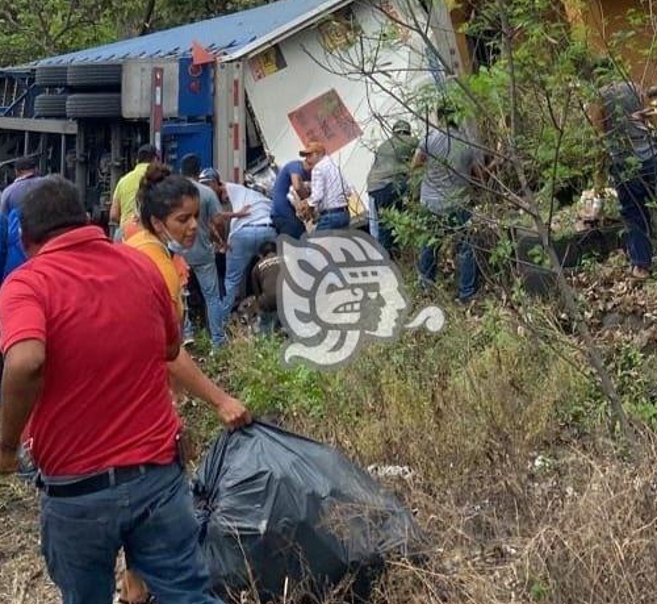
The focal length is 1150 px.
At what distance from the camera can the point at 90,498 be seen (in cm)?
323

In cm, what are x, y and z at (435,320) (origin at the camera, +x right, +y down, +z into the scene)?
(64, 11, 688)

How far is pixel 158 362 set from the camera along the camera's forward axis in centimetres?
344

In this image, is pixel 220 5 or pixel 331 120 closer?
pixel 331 120

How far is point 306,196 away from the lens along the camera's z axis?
30.5 ft

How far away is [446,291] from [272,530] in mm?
4404

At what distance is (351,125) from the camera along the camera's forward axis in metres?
10.9

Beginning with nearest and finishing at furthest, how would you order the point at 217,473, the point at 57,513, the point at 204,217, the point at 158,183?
the point at 57,513
the point at 217,473
the point at 158,183
the point at 204,217

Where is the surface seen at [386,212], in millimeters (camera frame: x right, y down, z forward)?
(268, -409, 5279)

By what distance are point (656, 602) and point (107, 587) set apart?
5.11 ft

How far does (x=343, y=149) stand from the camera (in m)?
10.9

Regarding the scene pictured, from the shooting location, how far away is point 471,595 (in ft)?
11.8

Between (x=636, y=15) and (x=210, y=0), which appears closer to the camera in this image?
(x=636, y=15)

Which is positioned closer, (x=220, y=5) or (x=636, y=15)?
(x=636, y=15)

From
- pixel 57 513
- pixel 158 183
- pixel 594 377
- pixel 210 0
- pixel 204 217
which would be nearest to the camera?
pixel 57 513

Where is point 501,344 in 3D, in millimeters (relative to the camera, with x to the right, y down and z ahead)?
(937, 228, 6239)

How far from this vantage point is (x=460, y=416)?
16.9 feet

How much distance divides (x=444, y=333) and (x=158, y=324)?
3.49 m

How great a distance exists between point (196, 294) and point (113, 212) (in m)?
0.93

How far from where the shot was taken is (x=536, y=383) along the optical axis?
19.1ft

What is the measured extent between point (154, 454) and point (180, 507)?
182 millimetres

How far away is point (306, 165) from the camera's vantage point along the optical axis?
945 centimetres

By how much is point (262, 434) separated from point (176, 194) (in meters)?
1.15
